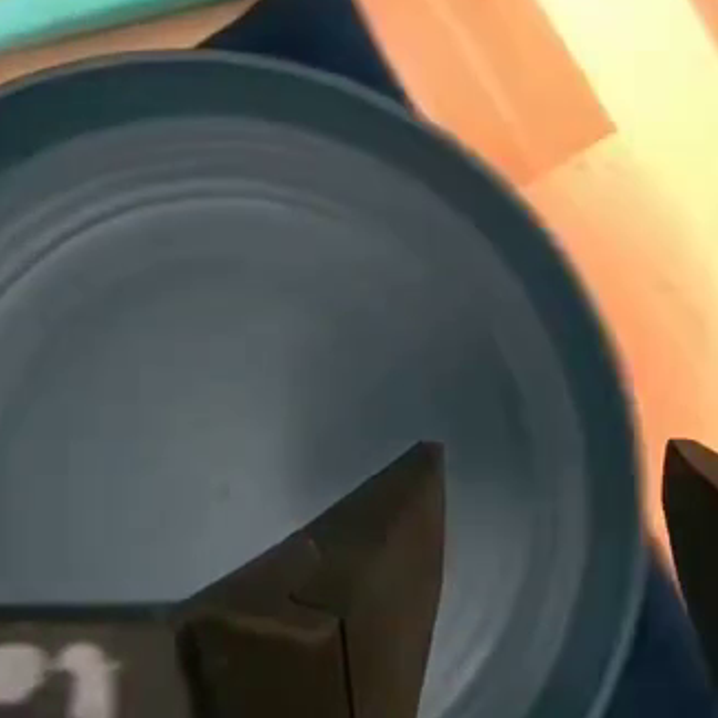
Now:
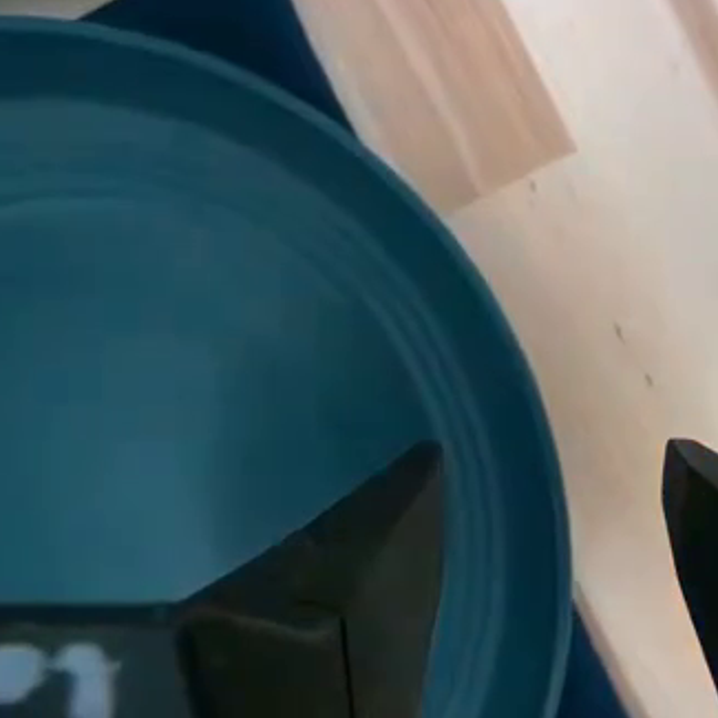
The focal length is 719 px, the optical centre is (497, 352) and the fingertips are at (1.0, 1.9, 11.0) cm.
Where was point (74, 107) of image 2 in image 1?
[198, 121]
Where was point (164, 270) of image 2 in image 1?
[276, 255]
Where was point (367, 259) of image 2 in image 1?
[449, 233]
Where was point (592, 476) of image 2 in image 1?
[666, 408]
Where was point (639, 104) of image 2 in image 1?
[667, 87]
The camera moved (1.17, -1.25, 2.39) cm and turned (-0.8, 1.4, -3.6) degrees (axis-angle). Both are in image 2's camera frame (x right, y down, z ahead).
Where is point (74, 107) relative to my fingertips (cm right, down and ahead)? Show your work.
Match in image 1: (198, 121)
Lens distortion: small
With the camera's turn undone = (198, 121) rotated by (0.8, -1.4, 3.6) degrees = (191, 88)
Shift in x = 191 − 74 = 117 px
Pixels from centre = 191 − 497 = -306 px
Depth = (focal length × move right − pixels from centre × move ahead) ÷ shift = (719 × 1.17 − (-306) × 2.39) ÷ 117 = (841.23 − (-731.34)) ÷ 117 = 1572.57 ÷ 117 = 13.4 cm
Right of the camera = (x − centre x) × depth ÷ focal length = (74 − 497) × 13.4 ÷ 719 = -7.9 cm
Down from the camera = (y − centre y) × depth ÷ focal length = (107 − 352) × 13.4 ÷ 719 = -4.6 cm
From the fingertips = (right, down, depth) − fingertips = (-7.9, -4.6, 13.4) − (1.0, 1.9, 11.0) = (-8.9, -6.5, 2.4) cm
Between the fingers? no
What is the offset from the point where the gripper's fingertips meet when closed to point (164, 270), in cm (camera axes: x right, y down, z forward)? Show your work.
Match in image 1: (276, 255)
Lens distortion: small
With the camera's turn undone = (276, 255) rotated by (0.8, -1.4, 3.6) degrees = (263, 230)
Shift in x = 263 − 164 = 99 px
Pixels from centre = 263 − 497 = -234 px
Depth = (focal length × move right − pixels from centre × move ahead) ÷ shift = (719 × 1.17 − (-234) × 2.39) ÷ 99 = (841.23 − (-559.26)) ÷ 99 = 1400.49 ÷ 99 = 14.1 cm
Right of the camera = (x − centre x) × depth ÷ focal length = (164 − 497) × 14.1 ÷ 719 = -6.5 cm
Down from the camera = (y − centre y) × depth ÷ focal length = (270 − 352) × 14.1 ÷ 719 = -1.6 cm
From the fingertips = (right, down, depth) − fingertips = (-6.5, -1.6, 14.1) − (1.0, 1.9, 11.0) = (-7.5, -3.5, 3.1) cm
Between the fingers? no
